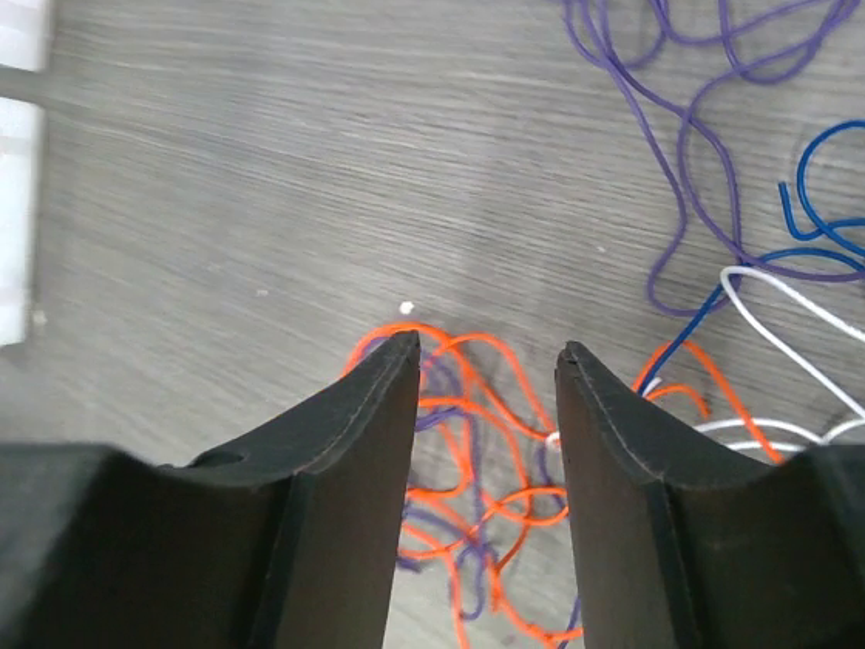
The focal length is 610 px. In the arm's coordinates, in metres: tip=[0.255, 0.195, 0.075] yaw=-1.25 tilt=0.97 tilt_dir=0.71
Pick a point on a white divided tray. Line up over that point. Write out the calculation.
White divided tray: at (22, 119)
Going straight down, the gripper lands at: (577, 330)
Gap right in the image ~ -0.328 m
Gap up in the image ~ 0.104 m
Image right, in the arm's axes = (cos(yaw), sin(yaw)) = (cos(-1.25), sin(-1.25)) = (0.315, -0.949)
Image up, in the arm's axes = (-sin(yaw), cos(yaw)) = (0.949, 0.315)
Move = gap right * image right + gap up * image up = -0.328 * (0.315, -0.949) + 0.104 * (0.949, 0.315) = (-0.005, 0.344) m
New position = tip + move = (0.255, 0.195) + (-0.005, 0.344) = (0.250, 0.539) m
Length of the move = sqrt((-0.005)**2 + 0.344**2) = 0.344 m
Lined up to begin with (within 0.02 m)? 0.344 >= 0.02, so no
